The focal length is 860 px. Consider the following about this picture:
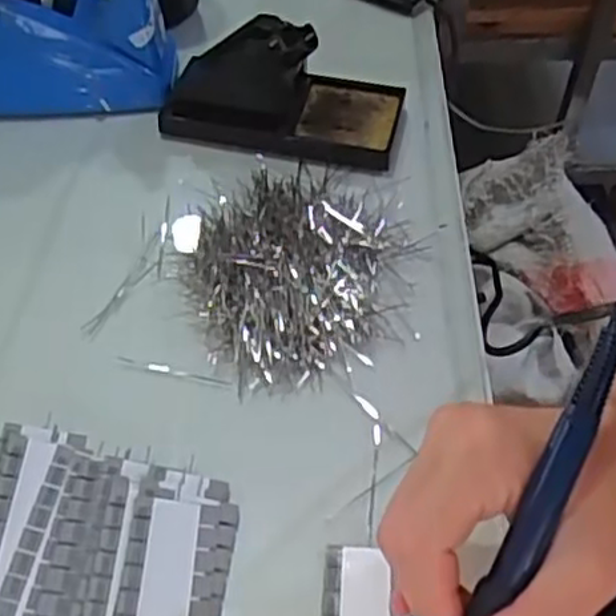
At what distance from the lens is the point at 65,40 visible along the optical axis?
56.8 cm

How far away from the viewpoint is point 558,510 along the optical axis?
0.983 feet

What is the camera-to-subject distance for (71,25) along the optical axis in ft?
1.844

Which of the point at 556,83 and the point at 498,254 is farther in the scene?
the point at 556,83

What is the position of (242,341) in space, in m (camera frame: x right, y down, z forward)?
(-0.035, 0.017, 0.473)

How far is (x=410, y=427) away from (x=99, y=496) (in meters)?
0.154

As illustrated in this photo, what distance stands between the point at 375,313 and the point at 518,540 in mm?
207

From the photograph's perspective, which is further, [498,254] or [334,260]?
[498,254]

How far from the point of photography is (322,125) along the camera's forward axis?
0.590m

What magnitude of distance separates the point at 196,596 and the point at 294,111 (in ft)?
1.079

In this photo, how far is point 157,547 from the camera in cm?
39.3

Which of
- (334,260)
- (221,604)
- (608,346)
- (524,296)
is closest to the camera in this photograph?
(608,346)

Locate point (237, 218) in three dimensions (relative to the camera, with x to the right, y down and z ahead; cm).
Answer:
(-4.3, -5.4, 52.3)

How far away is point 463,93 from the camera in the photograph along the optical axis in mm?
1430

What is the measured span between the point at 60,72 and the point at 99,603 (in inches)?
14.44

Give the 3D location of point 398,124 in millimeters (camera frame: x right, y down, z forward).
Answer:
(64, -129, 599)

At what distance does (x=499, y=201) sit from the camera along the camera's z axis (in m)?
1.085

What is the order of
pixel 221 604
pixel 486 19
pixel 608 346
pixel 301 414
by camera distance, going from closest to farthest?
pixel 608 346, pixel 221 604, pixel 301 414, pixel 486 19

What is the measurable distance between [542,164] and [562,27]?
17.12 inches

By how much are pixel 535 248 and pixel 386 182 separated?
541mm

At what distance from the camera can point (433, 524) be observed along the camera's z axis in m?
0.301

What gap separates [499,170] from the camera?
109.6 centimetres

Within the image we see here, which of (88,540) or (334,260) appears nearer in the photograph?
(88,540)
